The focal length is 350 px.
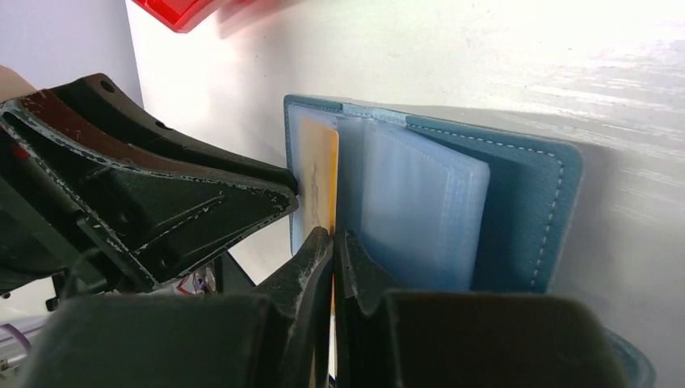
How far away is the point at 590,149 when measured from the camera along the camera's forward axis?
3.52 inches

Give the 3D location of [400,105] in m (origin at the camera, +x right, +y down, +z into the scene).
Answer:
(0.024, -0.034, 0.138)

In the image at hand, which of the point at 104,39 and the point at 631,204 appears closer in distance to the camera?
the point at 631,204

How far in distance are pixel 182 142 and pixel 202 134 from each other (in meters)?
0.188

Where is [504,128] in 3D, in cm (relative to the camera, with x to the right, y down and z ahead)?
(5.0, -2.0, 10.6)

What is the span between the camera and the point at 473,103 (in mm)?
113

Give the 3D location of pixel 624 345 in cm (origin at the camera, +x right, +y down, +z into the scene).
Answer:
(7.5, 4.0, 9.1)

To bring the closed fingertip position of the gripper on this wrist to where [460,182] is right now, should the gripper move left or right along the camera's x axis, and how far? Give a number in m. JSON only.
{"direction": "right", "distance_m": 0.038}

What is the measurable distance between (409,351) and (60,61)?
71.0 cm

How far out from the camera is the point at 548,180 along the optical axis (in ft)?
0.305

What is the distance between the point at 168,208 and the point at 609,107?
0.550 feet

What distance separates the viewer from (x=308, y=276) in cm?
8.8

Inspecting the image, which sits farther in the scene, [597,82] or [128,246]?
[128,246]

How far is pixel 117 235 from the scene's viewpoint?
15.5 centimetres

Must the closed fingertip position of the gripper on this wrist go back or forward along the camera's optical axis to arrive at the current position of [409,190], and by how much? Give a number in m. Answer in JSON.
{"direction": "back", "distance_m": 0.028}

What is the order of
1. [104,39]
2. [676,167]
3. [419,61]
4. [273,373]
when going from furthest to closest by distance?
1. [104,39]
2. [419,61]
3. [676,167]
4. [273,373]

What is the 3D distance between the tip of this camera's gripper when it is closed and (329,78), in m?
0.077

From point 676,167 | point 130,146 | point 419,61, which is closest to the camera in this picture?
point 676,167

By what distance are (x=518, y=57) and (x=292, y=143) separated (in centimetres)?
12.7

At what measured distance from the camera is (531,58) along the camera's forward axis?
0.315 ft

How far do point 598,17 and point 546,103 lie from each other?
22 mm

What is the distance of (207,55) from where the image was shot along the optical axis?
29.8 cm

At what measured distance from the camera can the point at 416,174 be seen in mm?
117

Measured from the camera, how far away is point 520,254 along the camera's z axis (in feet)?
0.332

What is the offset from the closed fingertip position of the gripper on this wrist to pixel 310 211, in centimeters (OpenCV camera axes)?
(-1.3, -0.8, 3.5)

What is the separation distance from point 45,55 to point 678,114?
0.718m

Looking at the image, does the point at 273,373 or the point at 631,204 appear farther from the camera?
the point at 631,204
